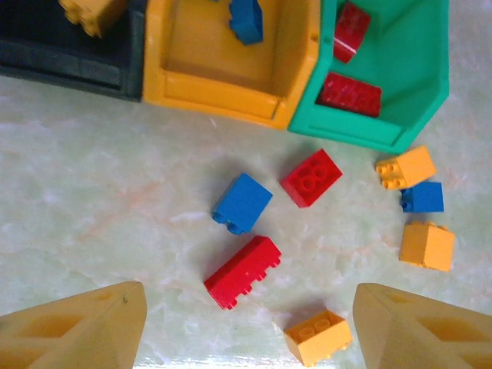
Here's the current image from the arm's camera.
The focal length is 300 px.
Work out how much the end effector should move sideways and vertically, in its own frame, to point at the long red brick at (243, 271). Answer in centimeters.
left: 0.5 centimeters and down: 10.3 centimeters
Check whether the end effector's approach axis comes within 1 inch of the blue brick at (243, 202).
nope
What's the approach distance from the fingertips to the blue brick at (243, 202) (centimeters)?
approx. 13.7 centimeters
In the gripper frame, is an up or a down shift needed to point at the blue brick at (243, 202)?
down
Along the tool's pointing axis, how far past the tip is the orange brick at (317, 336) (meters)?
approx. 0.087 meters
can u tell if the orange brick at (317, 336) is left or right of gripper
right
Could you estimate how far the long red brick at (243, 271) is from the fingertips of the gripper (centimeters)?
approx. 14.7 centimeters
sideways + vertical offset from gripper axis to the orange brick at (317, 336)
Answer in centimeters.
right: 5.6 centimeters and down: 15.7 centimeters
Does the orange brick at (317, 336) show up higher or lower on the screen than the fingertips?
lower
